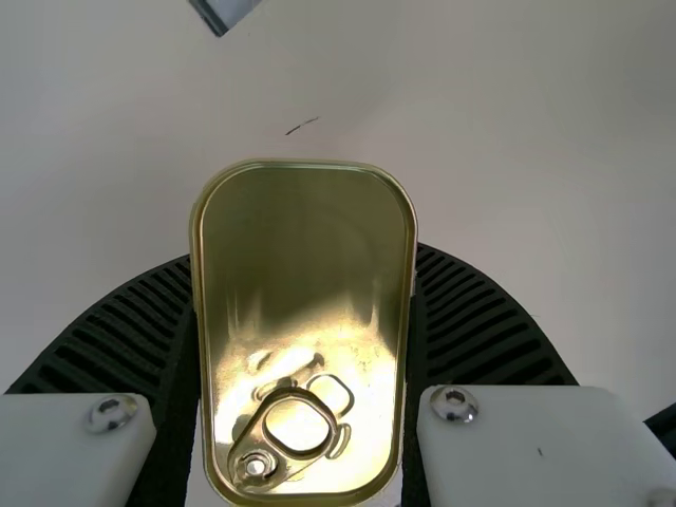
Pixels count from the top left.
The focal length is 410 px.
1. how far away is point [560, 58] from the camera in this shot
230 mm, roughly.
2. How far away from the viewer does point [428, 139] sit?
It's 242 mm away.
3. Find the gold rectangular can. Give the pixel, then the depth in millimetres.
[300, 255], 102 mm
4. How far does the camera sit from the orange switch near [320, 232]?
I don't see any orange switch in this image.
